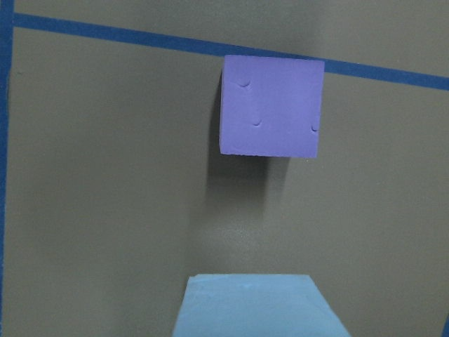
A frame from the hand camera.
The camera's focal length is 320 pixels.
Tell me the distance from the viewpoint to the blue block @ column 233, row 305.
Approximately 15.2 cm
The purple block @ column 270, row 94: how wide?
Approximately 5.8 cm
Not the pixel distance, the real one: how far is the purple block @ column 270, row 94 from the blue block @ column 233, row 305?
Approximately 11.5 cm
